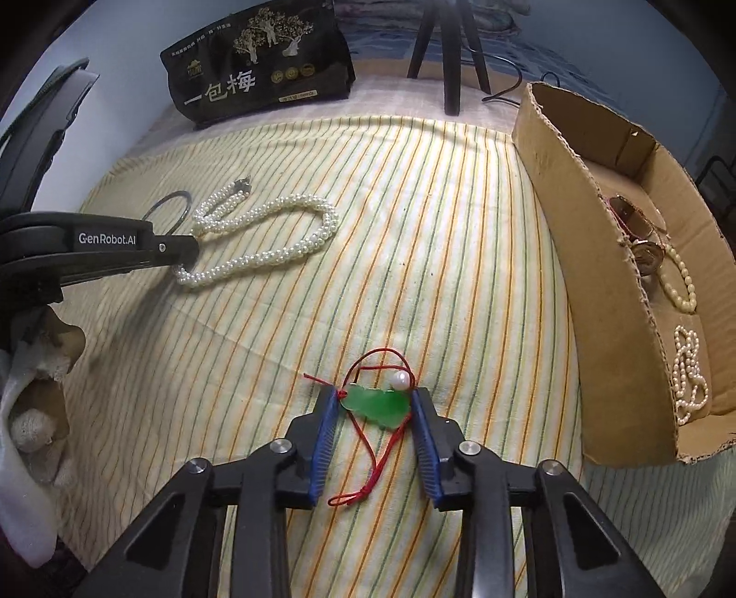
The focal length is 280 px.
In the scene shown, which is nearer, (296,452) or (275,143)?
(296,452)

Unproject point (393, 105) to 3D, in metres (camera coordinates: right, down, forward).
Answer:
(0.024, -0.221, 0.230)

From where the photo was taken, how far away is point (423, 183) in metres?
0.170

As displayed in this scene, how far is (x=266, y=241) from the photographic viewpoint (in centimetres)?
16.2

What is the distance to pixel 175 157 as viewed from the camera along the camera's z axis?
0.756ft

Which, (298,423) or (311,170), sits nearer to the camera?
(298,423)

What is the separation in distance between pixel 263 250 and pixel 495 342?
0.138m

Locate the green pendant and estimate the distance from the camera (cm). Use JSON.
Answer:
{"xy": [377, 405], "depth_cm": 11.7}

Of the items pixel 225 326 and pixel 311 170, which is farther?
pixel 311 170

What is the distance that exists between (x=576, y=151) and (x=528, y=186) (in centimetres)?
9.6

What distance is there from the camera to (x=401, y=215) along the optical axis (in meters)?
0.160

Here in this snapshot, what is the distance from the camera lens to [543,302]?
0.423 ft

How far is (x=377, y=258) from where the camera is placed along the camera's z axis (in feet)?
0.486

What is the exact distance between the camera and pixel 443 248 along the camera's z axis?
0.484 ft

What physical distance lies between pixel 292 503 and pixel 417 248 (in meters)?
0.132

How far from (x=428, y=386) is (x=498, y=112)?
0.985 ft

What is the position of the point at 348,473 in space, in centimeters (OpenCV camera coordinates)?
(-0.9, 6.6, 10.8)

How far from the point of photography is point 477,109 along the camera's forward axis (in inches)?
8.93
